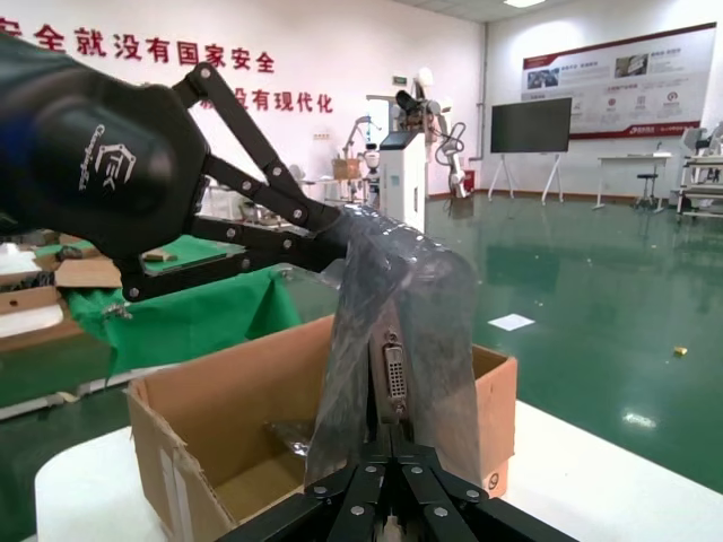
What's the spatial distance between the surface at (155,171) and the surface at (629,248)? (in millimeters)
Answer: 5003 mm
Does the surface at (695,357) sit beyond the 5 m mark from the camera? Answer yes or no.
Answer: no
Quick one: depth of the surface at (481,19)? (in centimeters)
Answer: 686.5 cm
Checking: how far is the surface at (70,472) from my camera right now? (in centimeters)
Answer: 56.0 cm
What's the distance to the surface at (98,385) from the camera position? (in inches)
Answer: 87.8 in
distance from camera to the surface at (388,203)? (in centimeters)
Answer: 327.2 cm
